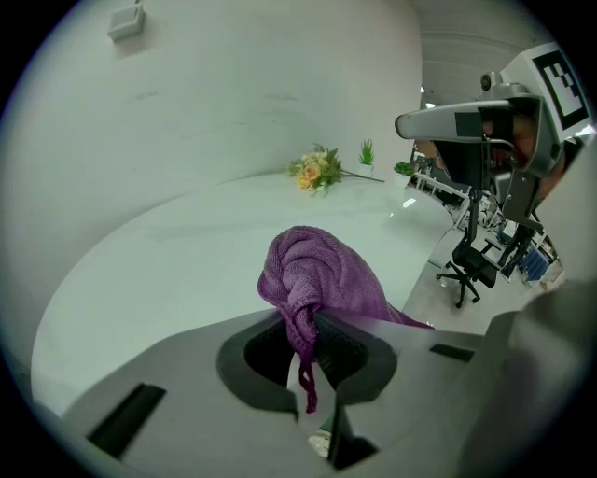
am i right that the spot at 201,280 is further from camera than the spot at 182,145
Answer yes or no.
No.
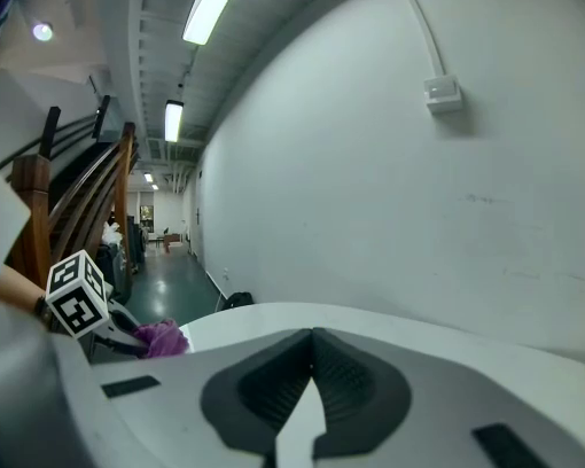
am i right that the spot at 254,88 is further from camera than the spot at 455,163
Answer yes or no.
Yes.
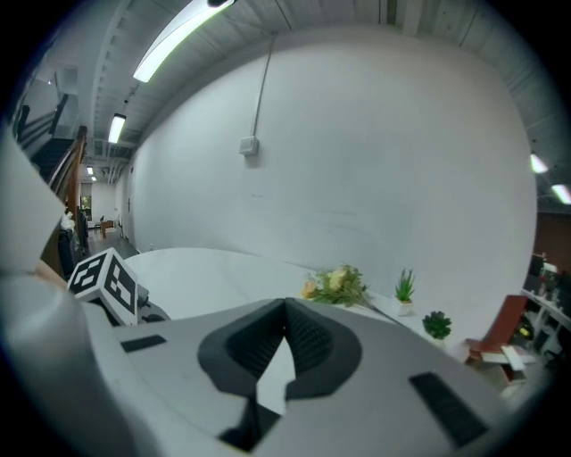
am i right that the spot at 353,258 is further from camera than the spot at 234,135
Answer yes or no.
No.
